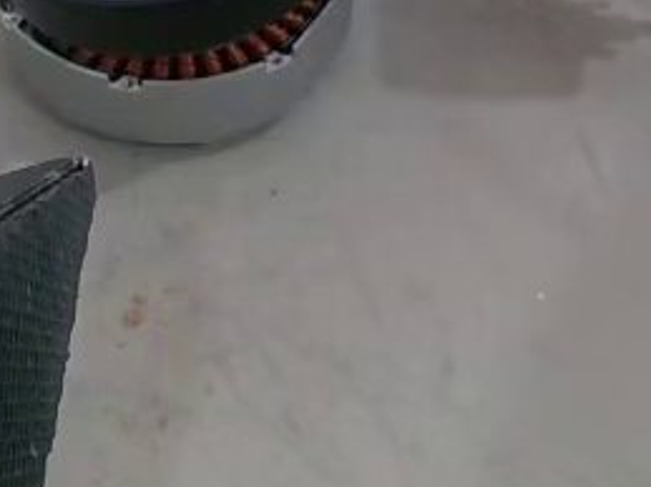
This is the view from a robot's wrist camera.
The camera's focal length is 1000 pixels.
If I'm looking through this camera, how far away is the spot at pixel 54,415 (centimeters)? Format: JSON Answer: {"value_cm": 9.4}
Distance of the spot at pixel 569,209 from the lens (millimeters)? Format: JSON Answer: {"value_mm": 247}
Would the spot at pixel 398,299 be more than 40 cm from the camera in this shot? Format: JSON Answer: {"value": false}
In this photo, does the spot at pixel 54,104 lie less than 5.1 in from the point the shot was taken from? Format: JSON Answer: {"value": false}
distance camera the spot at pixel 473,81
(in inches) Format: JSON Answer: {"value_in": 10.4}
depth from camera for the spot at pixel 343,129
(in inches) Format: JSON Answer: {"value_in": 10.0}
